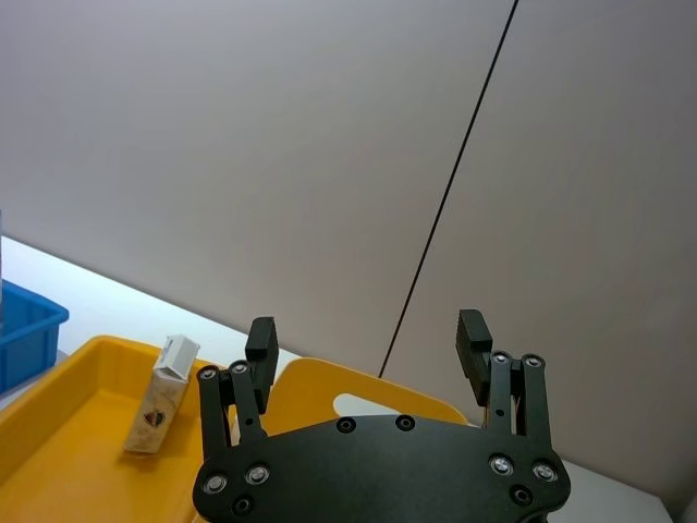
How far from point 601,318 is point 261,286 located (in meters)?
0.480

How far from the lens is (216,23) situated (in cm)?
54.0

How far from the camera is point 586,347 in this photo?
579 millimetres

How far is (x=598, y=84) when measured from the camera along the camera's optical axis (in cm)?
45.8

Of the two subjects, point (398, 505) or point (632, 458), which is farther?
point (632, 458)

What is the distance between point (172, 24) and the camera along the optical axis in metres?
0.550

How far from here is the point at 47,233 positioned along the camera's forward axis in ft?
2.317

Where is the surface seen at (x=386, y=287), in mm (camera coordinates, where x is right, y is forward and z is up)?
(51, 618, -38)

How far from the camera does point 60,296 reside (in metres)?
0.622

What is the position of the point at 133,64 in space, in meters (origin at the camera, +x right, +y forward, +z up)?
(-0.296, 0.579, 0.268)

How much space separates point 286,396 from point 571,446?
17.96 inches

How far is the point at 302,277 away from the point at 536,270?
1.069ft

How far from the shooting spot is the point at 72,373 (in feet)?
1.378

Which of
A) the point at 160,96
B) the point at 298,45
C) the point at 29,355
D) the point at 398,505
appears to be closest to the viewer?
the point at 398,505

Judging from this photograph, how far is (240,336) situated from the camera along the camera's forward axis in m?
0.675

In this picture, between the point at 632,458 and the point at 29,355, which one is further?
the point at 632,458

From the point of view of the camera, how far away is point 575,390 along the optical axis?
1.991ft

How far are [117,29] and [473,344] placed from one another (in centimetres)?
63.8

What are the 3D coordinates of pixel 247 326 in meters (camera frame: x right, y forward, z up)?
(-0.165, 0.689, -0.105)

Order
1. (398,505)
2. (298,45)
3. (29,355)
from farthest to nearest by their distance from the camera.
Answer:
(298,45) > (29,355) > (398,505)

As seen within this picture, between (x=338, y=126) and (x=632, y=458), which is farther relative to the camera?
(x=632, y=458)

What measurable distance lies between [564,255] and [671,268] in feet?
0.405

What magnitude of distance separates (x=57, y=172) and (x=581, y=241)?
765mm
